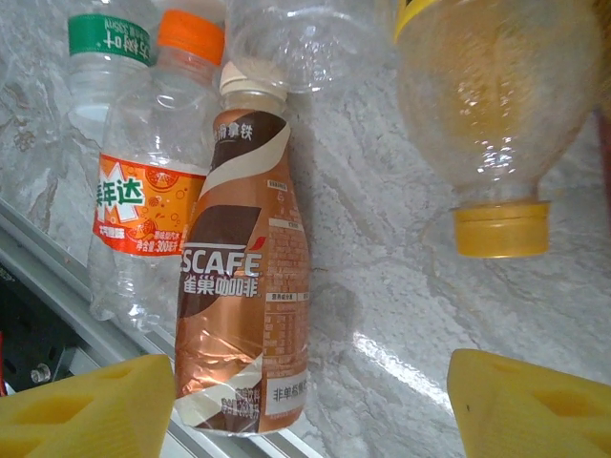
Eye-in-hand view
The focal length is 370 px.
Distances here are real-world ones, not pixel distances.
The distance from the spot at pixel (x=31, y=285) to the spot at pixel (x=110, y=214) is 17 cm.
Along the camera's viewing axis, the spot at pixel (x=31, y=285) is 28 cm out.
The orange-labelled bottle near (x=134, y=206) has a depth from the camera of 17 cm.
